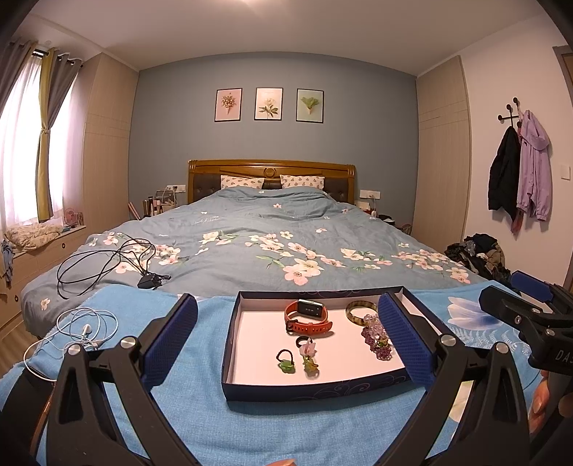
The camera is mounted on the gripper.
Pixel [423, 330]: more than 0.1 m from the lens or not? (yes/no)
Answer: No
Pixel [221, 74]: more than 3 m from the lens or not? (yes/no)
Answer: No
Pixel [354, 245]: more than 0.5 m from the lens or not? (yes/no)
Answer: Yes
